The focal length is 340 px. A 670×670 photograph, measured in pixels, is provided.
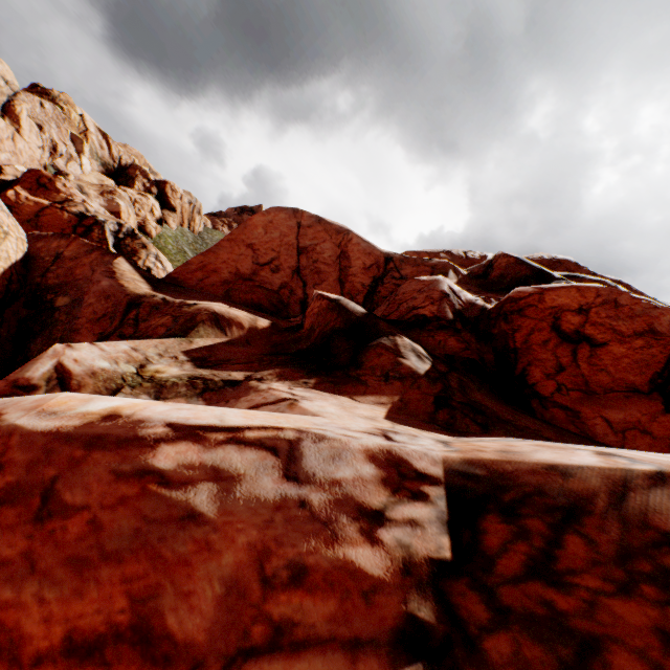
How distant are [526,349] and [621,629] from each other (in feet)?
37.5

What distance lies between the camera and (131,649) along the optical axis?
279 cm

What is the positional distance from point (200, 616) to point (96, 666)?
0.87 metres

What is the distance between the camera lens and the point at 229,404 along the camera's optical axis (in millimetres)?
8789

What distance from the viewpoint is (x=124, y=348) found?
397 inches

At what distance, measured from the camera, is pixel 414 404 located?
9.32 metres

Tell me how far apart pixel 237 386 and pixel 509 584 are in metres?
8.18

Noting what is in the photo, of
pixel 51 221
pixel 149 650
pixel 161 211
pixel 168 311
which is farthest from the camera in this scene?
pixel 161 211

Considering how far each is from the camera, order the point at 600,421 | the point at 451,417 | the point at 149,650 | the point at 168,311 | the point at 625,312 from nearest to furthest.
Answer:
the point at 149,650, the point at 451,417, the point at 600,421, the point at 625,312, the point at 168,311

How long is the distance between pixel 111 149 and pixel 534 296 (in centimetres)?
5758

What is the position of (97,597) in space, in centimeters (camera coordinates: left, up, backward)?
(206, -227, -290)

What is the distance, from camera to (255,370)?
11320mm

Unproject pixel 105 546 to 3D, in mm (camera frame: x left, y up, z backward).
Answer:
(2073, -1912, -3021)

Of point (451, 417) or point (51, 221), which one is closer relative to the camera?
point (451, 417)

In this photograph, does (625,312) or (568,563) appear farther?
(625,312)

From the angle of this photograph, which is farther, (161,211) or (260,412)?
(161,211)

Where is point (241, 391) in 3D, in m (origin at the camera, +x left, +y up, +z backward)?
(2.67, -1.59, -9.53)

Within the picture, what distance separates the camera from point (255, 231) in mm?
26531

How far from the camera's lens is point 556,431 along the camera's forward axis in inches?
361

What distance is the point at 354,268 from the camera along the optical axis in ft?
77.5

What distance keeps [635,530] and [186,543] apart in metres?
4.19

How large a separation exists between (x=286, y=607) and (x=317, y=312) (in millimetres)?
12700

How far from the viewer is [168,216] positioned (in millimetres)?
50656
